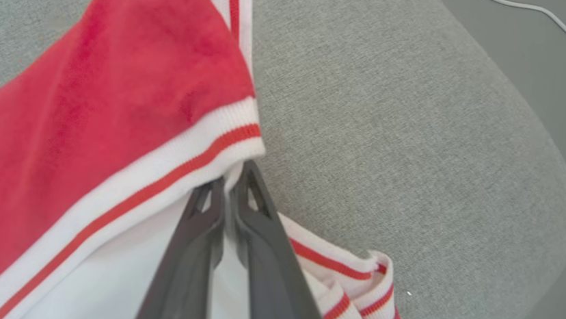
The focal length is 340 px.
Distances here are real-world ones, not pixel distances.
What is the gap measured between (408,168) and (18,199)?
19.2cm

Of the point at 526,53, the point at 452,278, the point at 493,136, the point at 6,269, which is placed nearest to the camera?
the point at 6,269

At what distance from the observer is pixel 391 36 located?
211mm

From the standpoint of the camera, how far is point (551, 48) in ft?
2.043

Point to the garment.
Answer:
(111, 113)

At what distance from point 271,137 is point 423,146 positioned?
84mm

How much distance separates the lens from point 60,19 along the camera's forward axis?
185 millimetres

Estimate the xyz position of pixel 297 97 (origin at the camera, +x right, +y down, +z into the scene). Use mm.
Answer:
(7, -35, 192)

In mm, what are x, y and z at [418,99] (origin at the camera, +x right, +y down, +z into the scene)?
(76, -34, 201)

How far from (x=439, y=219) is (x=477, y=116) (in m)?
0.064

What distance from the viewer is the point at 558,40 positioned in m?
0.630

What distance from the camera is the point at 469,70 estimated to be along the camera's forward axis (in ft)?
0.690

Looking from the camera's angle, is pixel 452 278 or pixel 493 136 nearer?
pixel 452 278

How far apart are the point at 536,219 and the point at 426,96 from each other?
90mm

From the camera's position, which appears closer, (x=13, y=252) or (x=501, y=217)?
(x=13, y=252)

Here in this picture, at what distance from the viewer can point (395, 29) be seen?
0.213 metres

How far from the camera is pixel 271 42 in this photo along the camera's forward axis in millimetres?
199

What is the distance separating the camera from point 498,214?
19.4 centimetres
